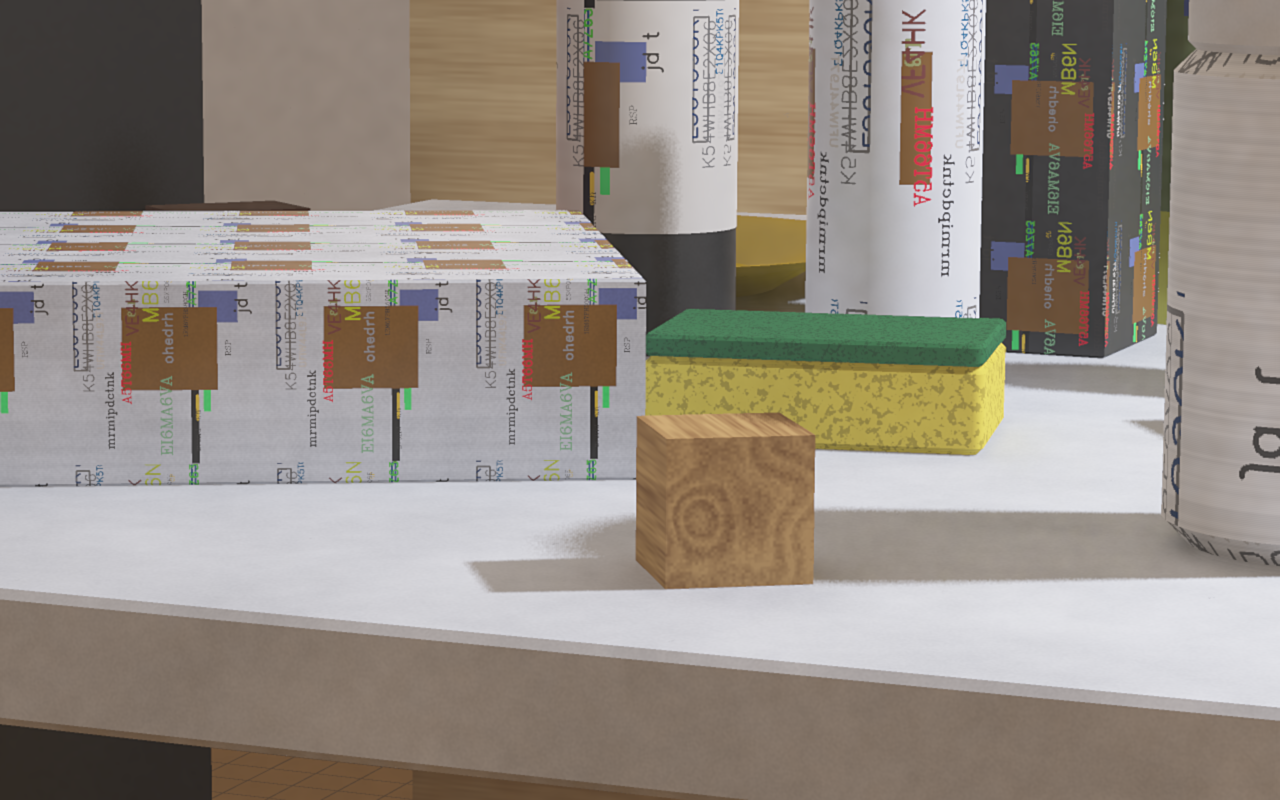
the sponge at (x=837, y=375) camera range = 35.3 inches
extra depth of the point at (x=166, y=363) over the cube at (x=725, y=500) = 4.7 inches
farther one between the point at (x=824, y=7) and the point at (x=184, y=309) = the point at (x=824, y=7)
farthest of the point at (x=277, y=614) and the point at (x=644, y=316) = the point at (x=644, y=316)
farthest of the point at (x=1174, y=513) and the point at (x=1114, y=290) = the point at (x=1114, y=290)
